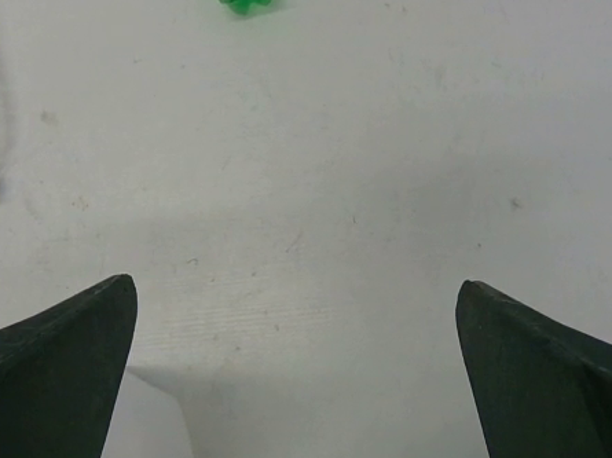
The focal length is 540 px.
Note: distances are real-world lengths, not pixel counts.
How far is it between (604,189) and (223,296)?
0.352m

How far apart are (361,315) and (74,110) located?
1.104 feet

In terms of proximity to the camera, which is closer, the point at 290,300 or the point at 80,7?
the point at 290,300

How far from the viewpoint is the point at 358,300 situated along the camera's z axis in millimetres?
468

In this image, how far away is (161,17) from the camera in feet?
1.779

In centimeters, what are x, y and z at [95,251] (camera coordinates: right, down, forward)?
(-19.1, 2.0, 49.0)

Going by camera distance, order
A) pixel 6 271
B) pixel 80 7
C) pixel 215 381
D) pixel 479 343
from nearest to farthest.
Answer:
1. pixel 479 343
2. pixel 215 381
3. pixel 6 271
4. pixel 80 7

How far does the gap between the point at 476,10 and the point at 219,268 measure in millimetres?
353

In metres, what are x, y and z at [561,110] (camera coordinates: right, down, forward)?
(0.238, -0.110, 0.498)

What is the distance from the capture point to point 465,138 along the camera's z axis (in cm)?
49.7

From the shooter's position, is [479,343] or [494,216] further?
[494,216]

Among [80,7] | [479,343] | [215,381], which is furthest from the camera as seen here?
[80,7]

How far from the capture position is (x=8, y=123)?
20.63 inches

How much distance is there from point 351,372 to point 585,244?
232mm

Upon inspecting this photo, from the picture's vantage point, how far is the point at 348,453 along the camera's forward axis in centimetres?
44.0

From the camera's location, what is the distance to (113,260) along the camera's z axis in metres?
0.487

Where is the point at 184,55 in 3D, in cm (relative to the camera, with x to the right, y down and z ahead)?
(-12.0, -17.1, 53.1)

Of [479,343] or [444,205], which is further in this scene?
[444,205]

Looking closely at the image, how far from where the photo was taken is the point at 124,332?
5.51 inches

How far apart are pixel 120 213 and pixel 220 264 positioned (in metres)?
0.107

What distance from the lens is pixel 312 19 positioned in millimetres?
533

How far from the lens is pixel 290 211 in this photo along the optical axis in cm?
49.0

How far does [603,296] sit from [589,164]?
11.9 centimetres
